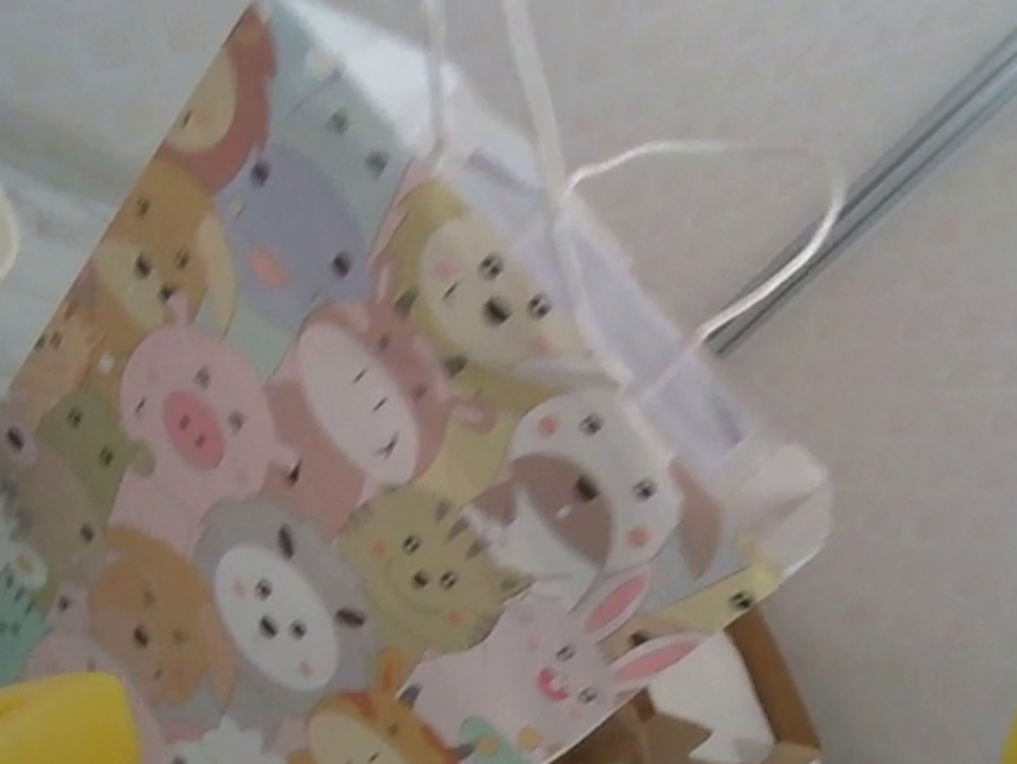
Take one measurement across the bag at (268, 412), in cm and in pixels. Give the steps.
Physical size ≈ 20.8 cm
Edges: (113, 218), (546, 759)
Apparent size = sqrt((546 - 113)^2 + (759 - 218)^2) = 693 px
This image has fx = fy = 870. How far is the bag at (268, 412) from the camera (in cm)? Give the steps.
Distance from the camera = focal length * physical size / apparent size = 870 * 20.8 / 693 = 26.1 cm
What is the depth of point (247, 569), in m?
0.270
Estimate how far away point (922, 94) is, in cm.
84.3
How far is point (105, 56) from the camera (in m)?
0.537
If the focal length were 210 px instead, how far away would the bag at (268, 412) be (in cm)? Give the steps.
Distance from the camera = focal length * physical size / apparent size = 210 * 20.8 / 693 = 6.3 cm
